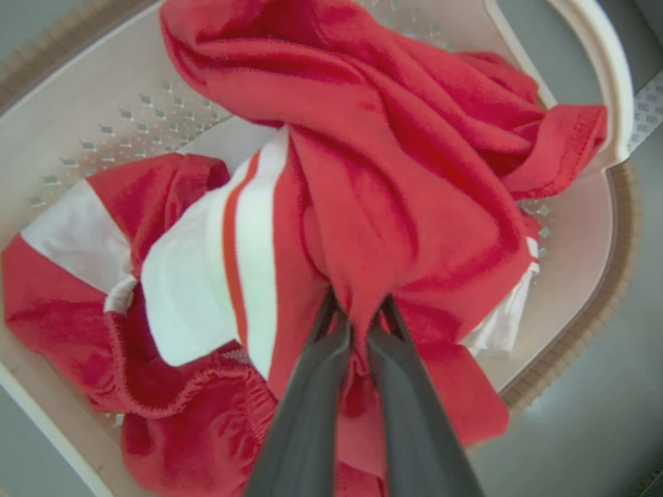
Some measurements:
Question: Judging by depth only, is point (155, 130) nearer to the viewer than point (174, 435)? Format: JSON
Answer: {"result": false}

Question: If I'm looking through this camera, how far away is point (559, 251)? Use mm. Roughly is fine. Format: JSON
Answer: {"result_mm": 171}

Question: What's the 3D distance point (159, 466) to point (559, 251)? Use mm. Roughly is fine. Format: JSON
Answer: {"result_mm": 227}

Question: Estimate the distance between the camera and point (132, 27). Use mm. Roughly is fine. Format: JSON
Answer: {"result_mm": 152}

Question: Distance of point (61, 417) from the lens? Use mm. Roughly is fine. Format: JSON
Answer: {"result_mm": 152}

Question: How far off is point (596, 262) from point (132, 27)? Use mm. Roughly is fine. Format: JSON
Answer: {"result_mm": 237}

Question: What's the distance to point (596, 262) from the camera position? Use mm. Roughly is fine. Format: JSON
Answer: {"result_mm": 150}

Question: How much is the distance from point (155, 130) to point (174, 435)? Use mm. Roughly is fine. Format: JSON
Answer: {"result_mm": 172}

